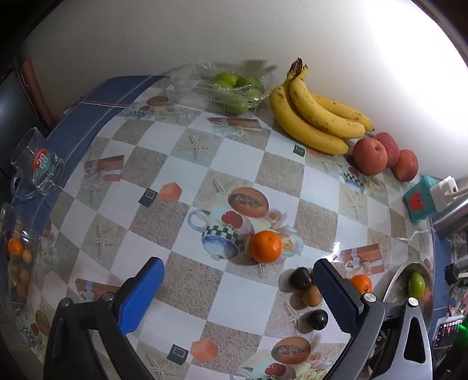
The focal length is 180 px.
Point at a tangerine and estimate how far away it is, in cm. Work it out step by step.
Position in the image: (265, 244)
Endpoints: (265, 230), (265, 263)
Size in the image = 263 - 230 = 33 px
Actual size ~ 3.5 cm
Distance = focal length * actual size / size in the image = 180 * 3.5 / 33 = 19.1 cm
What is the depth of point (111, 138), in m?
0.250
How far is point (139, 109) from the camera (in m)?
0.294
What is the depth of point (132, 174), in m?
0.232
